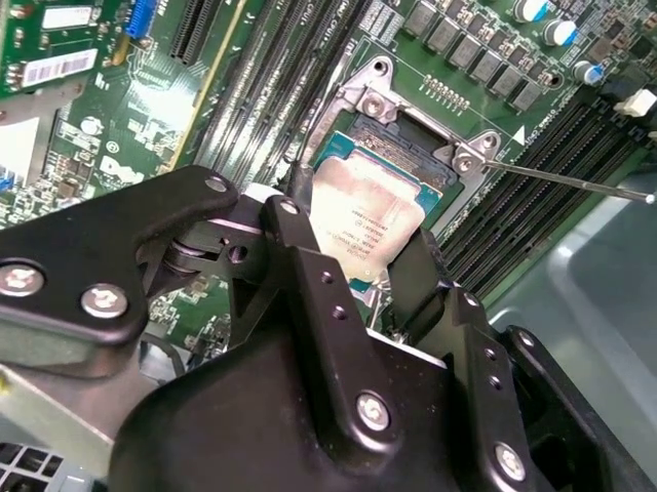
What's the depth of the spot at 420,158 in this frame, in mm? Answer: 175
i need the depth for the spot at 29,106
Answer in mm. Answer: 119
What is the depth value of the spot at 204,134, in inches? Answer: 6.8
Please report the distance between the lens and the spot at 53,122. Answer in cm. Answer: 17.3
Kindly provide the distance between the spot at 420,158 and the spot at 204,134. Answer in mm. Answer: 92
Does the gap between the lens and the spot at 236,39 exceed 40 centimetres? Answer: no
